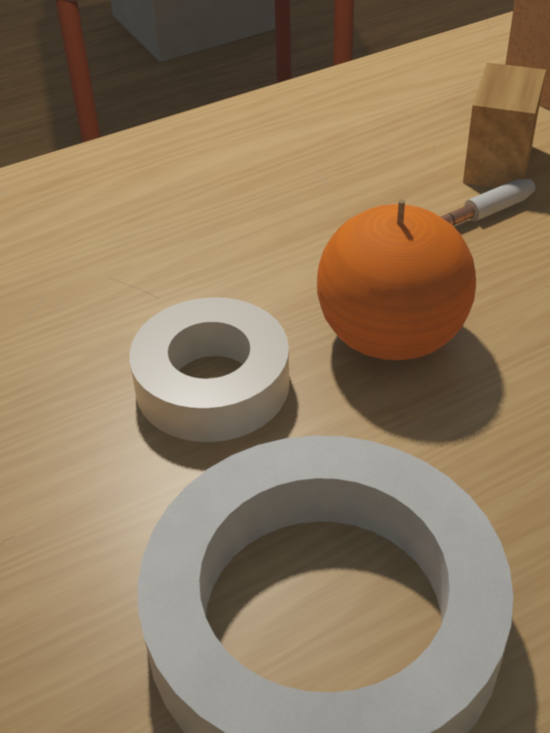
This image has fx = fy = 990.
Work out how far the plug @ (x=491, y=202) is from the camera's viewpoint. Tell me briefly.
Estimated at 462 millimetres.
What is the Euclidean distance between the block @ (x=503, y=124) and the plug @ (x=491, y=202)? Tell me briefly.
Somewhere around 36 millimetres.
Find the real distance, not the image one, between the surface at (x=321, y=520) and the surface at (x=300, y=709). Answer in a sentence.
They're about 84 millimetres apart.
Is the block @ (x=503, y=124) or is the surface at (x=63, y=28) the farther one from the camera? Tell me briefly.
The surface at (x=63, y=28), by depth.
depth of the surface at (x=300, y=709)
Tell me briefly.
272 millimetres from the camera.
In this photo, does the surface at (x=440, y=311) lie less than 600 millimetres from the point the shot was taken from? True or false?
true
